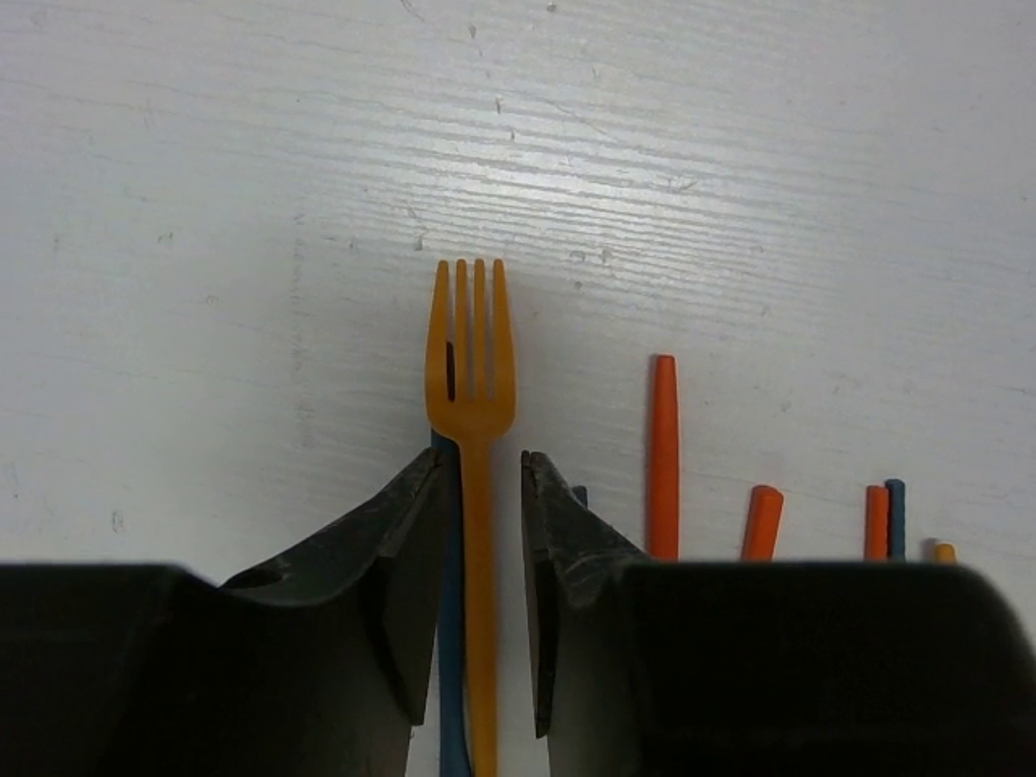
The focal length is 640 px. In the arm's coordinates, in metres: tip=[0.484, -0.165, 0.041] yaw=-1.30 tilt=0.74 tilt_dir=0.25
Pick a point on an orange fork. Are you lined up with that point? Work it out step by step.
Orange fork: at (476, 416)
Going straight down, the gripper lands at: (484, 452)
Offset right in the image ≈ -0.002 m
Offset up in the image ≈ 0.009 m
Image right, in the arm's axes = (cos(yaw), sin(yaw)) = (cos(-1.30), sin(-1.30)) = (0.267, -0.964)
Image up, in the arm's axes = (-sin(yaw), cos(yaw)) = (0.964, 0.267)
Move = offset right × image right + offset up × image up = -0.002 × (0.267, -0.964) + 0.009 × (0.964, 0.267) = (0.008, 0.004) m
New position = tip + move = (0.484, -0.165) + (0.008, 0.004) = (0.492, -0.161) m
Distance to move = √(0.008² + 0.004²) = 0.009 m
Lined up (within 0.02 m)? 0.009 < 0.02, so yes
